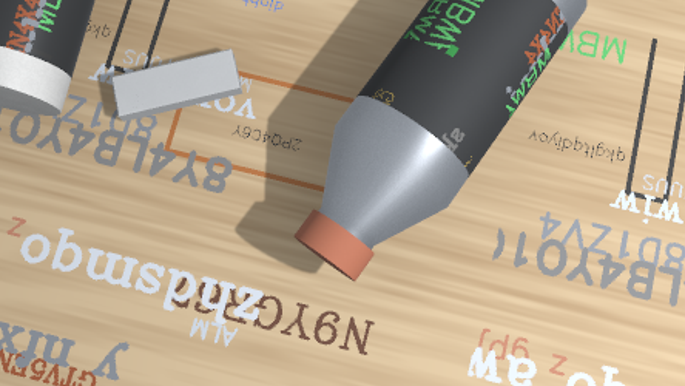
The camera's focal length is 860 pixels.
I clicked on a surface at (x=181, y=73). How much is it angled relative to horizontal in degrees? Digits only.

0

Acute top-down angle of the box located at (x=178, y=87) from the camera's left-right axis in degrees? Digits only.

14

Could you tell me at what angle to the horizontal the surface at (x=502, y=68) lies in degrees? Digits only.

32

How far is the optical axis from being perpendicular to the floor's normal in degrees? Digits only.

81

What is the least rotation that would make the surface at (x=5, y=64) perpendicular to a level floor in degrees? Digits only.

65

